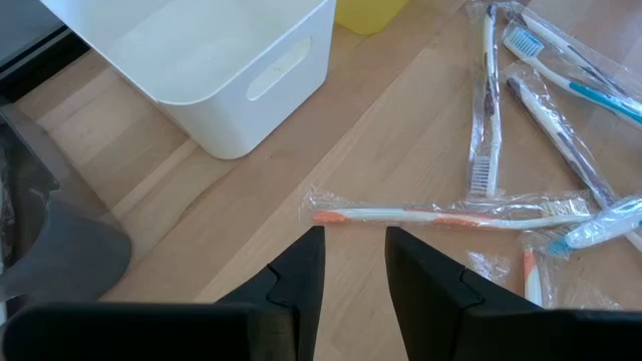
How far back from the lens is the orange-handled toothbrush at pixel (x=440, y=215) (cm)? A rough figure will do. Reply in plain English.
About 22 centimeters from the camera.
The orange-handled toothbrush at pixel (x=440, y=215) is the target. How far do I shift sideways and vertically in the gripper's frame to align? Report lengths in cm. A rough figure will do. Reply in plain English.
Move the gripper 7 centimeters to the right and 4 centimeters down.
